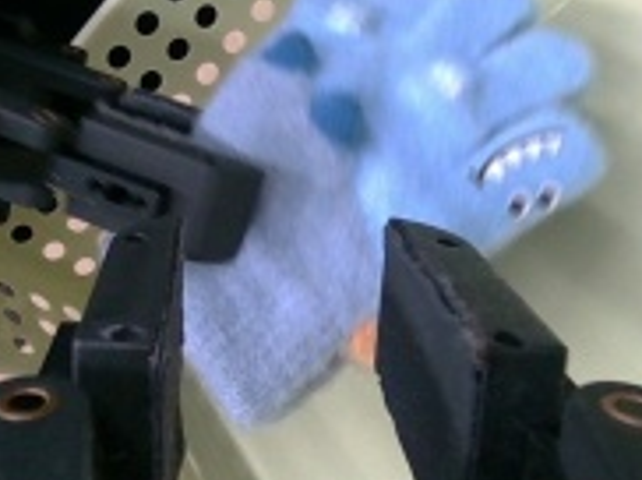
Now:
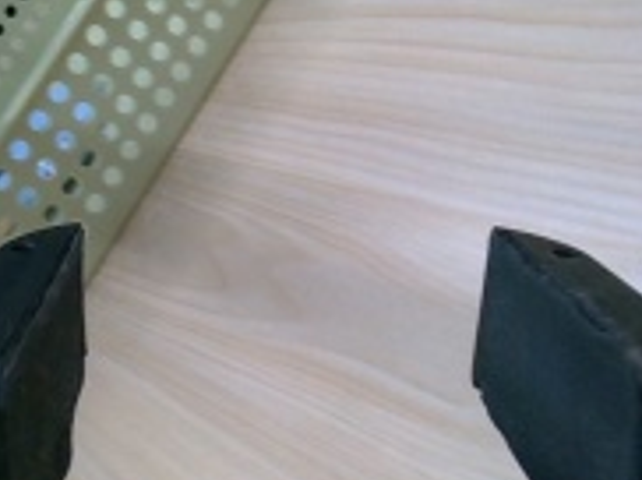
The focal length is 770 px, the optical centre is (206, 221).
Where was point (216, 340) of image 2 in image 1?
out of view
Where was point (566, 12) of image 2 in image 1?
out of view
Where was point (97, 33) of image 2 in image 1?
out of view
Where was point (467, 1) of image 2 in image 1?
out of view
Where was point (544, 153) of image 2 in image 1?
out of view
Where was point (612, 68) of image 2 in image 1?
out of view
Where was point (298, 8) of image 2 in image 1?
out of view
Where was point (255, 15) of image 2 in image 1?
out of view
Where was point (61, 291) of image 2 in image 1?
on the gripper
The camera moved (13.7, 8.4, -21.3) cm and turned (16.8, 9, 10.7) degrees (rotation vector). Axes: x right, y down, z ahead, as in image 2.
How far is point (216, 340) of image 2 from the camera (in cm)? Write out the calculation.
In image 1: out of view, so can't triangulate
Depth by eye ~ 29.8 cm
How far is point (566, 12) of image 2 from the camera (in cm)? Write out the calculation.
In image 1: out of view, so can't triangulate
Depth by eye ~ 26.8 cm
